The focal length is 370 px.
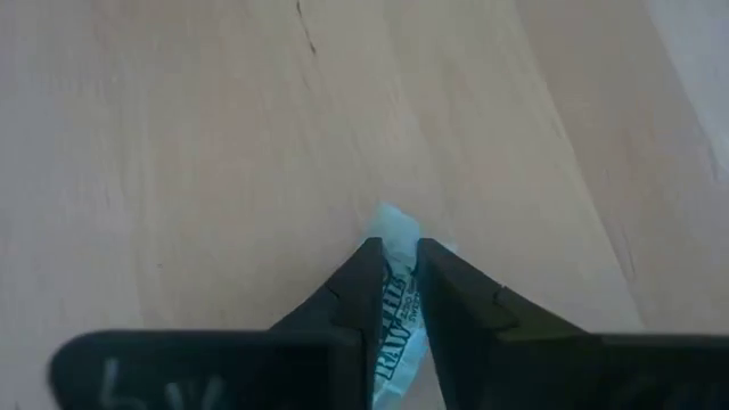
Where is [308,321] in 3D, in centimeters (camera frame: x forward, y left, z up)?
(6.2, 0.9, -2.0)

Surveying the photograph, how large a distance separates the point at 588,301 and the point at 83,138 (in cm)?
15.0

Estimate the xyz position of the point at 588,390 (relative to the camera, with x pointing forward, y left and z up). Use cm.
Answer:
(3.5, -2.1, -1.8)

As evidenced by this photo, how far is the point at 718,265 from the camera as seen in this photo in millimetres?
107

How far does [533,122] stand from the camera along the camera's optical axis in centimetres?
11.3

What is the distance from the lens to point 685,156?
0.11 m

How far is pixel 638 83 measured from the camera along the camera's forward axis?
118 millimetres

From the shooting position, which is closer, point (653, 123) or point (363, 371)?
point (363, 371)

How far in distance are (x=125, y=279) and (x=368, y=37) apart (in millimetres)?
97

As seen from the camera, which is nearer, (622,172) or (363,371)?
(363,371)

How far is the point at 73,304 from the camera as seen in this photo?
92mm

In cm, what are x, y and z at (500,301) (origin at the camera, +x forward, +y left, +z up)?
(6.7, -2.5, -1.8)

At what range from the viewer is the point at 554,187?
11.0cm

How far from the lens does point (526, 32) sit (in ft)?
0.39

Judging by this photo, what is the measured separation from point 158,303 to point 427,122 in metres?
0.09

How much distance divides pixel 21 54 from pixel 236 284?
3.67 inches

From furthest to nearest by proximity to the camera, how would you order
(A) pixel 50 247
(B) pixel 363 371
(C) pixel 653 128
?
(C) pixel 653 128, (A) pixel 50 247, (B) pixel 363 371

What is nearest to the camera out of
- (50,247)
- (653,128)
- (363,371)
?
(363,371)

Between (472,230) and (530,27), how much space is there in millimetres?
70

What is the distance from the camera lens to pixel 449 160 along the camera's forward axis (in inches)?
4.27

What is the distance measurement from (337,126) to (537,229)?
0.07 meters

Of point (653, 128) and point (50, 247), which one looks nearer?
point (50, 247)

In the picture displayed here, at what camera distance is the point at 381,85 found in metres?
0.11
